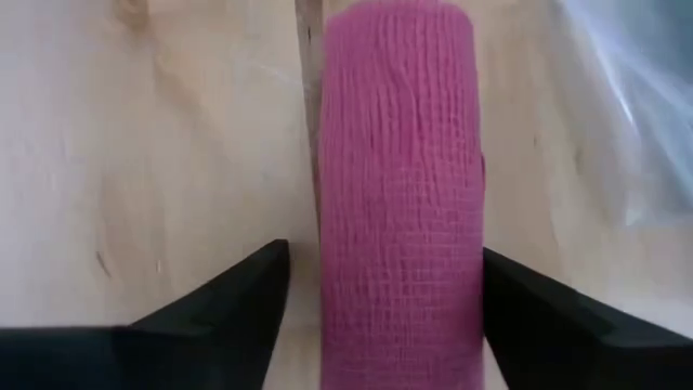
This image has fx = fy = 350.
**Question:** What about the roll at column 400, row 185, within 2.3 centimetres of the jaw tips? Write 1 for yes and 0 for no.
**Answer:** 0

